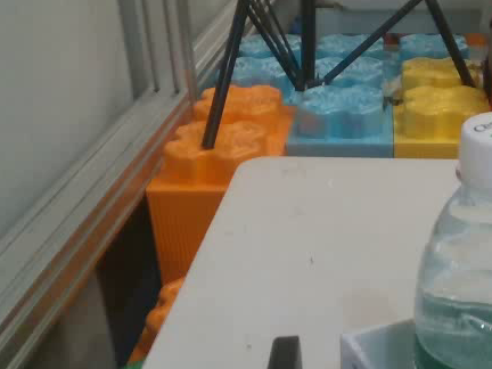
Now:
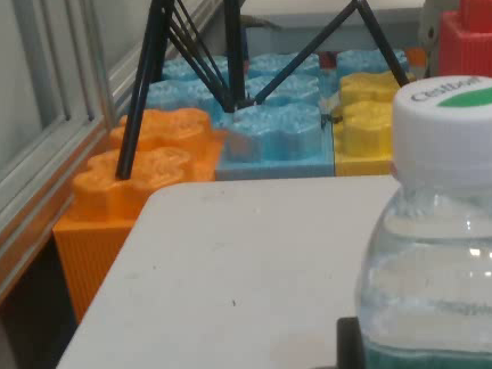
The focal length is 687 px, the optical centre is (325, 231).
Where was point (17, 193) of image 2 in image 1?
[119, 156]
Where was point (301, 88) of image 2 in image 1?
[365, 70]
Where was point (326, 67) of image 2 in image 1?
[389, 48]
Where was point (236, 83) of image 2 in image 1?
[307, 64]
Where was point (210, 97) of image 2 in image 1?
[282, 75]
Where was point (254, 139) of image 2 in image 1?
[322, 117]
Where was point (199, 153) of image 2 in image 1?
[272, 127]
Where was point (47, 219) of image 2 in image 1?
[141, 180]
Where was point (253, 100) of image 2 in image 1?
[321, 81]
